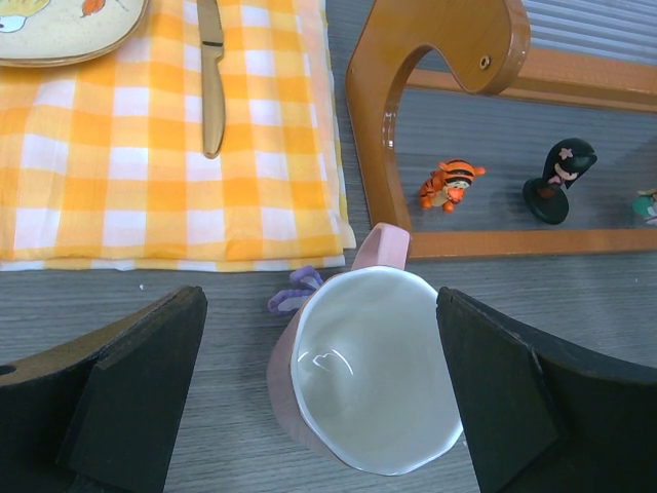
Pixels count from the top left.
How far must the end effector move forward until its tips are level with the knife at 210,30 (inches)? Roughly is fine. 11
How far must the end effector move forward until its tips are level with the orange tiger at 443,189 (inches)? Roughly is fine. 5
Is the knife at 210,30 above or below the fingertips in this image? above
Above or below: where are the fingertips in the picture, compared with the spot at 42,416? above
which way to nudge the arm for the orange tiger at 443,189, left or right right
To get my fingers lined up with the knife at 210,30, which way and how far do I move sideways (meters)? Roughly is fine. 0.10 to the left
